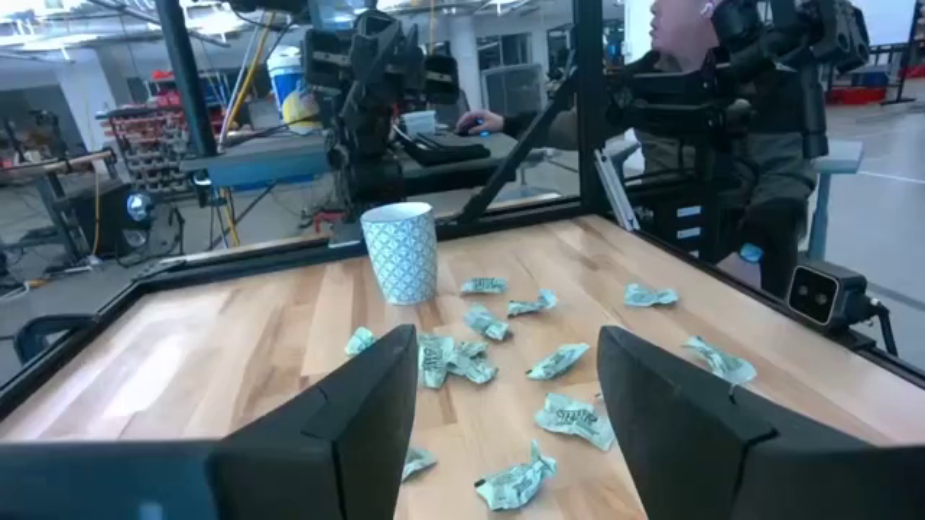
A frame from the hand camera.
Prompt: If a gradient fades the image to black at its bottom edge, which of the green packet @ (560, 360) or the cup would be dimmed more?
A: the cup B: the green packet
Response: B: the green packet

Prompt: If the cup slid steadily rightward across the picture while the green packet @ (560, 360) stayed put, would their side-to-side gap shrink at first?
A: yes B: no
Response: A: yes

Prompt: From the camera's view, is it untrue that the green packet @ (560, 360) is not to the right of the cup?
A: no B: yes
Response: B: yes

